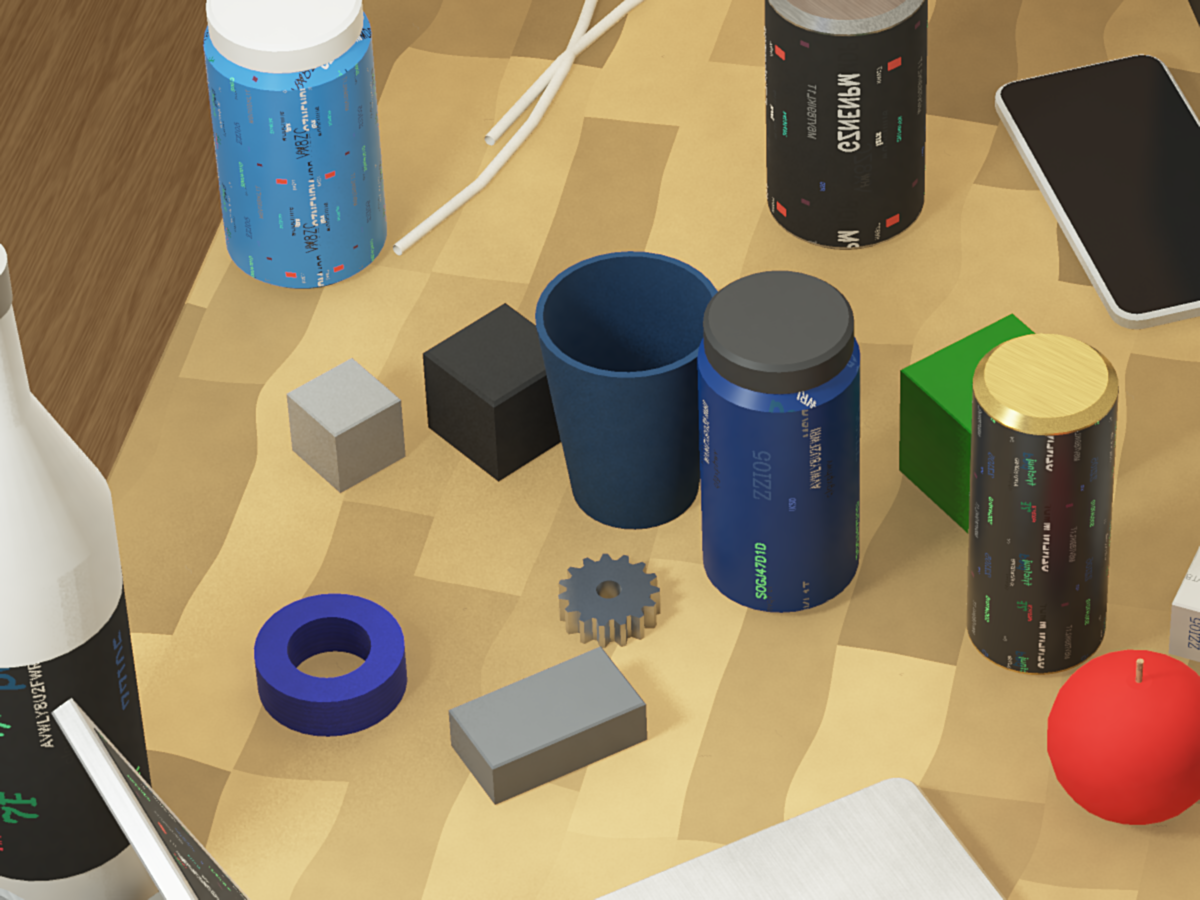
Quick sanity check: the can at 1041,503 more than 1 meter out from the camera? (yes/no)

Yes

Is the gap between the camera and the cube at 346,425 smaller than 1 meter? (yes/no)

No

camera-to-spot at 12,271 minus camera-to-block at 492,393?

The additional distance from the camera to the spot at 12,271, beyond the block at 492,393, is 1.15 meters.

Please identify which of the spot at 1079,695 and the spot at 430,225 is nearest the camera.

Of the spot at 1079,695 and the spot at 430,225, the shallower in depth is the spot at 1079,695.

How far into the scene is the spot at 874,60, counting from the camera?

The scene depth at the spot at 874,60 is 1.99 meters.

